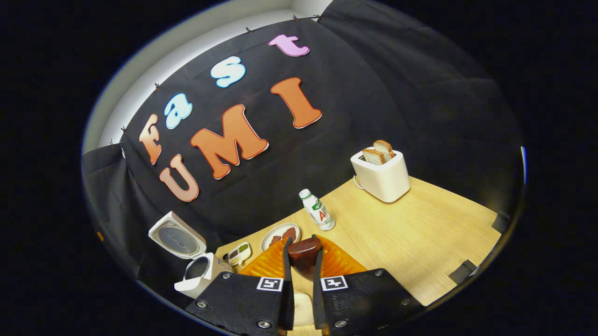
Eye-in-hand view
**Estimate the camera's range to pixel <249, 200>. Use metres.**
0.805

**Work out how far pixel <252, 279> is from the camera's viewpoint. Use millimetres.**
61

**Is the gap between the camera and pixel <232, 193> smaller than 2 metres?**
Yes

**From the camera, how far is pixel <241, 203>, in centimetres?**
80.6

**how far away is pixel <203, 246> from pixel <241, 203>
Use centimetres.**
38.6

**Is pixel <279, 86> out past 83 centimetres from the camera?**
No

